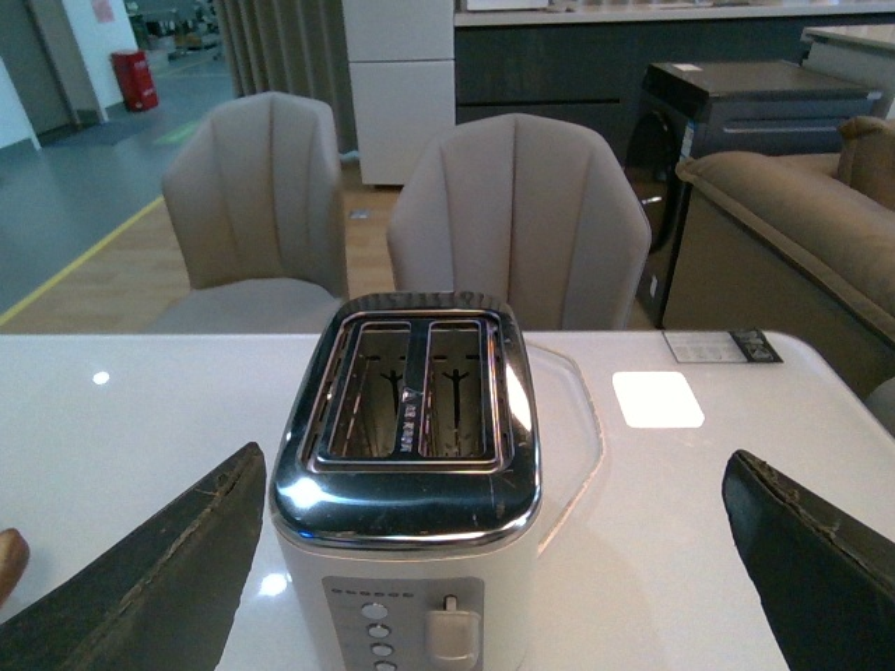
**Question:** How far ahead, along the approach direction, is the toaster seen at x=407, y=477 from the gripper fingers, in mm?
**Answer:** 143 millimeters

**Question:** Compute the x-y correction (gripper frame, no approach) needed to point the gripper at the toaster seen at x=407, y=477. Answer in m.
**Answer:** left by 0.030 meters / down by 0.139 meters

